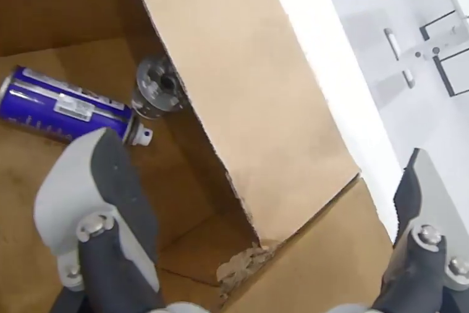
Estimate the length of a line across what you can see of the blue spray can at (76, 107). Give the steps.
Actual span ≈ 4.4 cm
Opposite edges: (65, 140), (83, 89)
Apparent span = √((83 - 65)² + (140 - 89)²) = 54 px
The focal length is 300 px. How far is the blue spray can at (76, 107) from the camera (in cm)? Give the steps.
Distance from the camera = focal length × actual span / apparent span = 300 × 4.4 / 54 = 24.4 cm
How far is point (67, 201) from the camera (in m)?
0.086
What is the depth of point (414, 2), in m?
2.647
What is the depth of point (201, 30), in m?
0.193
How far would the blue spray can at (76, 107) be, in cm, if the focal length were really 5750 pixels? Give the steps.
Distance from the camera = focal length × actual span / apparent span = 5750 × 4.4 / 54 = 468.5 cm
